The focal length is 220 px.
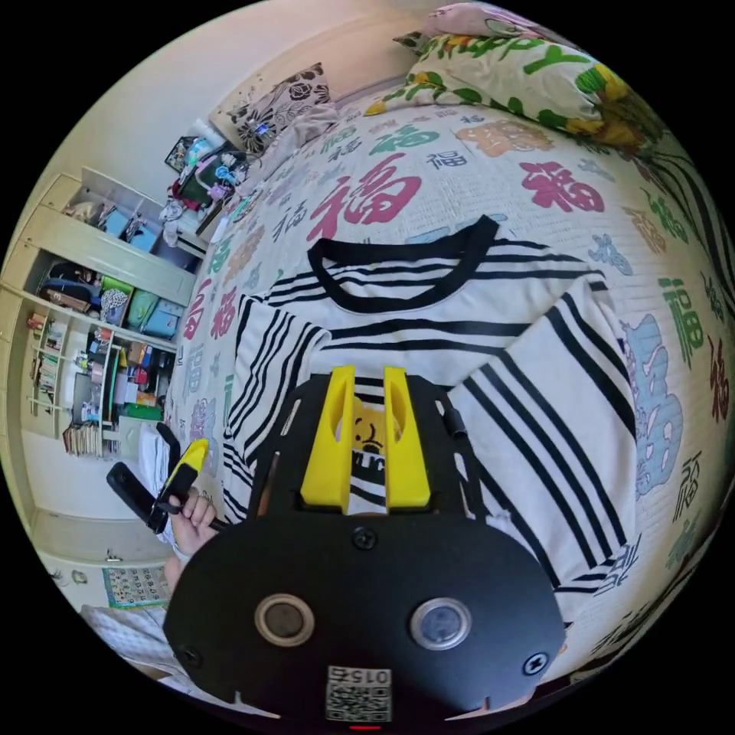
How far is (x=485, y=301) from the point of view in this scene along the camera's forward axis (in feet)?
0.506

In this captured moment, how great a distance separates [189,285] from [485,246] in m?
2.613

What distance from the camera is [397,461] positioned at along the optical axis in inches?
2.72

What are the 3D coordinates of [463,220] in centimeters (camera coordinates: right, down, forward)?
(10.0, -16.1, 18.1)

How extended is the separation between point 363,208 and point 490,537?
1.136 feet

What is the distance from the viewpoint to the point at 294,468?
0.217ft

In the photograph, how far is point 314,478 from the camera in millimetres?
64

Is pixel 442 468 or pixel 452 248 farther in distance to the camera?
pixel 452 248

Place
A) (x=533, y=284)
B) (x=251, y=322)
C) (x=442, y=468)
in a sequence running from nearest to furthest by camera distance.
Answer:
1. (x=442, y=468)
2. (x=533, y=284)
3. (x=251, y=322)

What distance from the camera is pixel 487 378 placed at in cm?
14.3

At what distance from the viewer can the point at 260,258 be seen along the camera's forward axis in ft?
1.209

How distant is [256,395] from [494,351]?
0.891 feet

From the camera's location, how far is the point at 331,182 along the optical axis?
32.1cm

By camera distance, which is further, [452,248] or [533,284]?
[452,248]

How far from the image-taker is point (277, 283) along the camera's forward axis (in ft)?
0.904

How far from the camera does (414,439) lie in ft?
0.250

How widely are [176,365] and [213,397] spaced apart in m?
0.367

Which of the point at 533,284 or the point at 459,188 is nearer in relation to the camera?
the point at 533,284

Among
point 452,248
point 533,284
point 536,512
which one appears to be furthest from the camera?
point 452,248

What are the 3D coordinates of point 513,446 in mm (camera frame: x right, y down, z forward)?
(101, 51, 125)

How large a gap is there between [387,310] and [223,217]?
1.086 meters

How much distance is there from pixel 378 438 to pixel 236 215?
38.90 inches

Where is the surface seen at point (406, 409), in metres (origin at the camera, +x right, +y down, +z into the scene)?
(0.016, 0.015, 0.087)
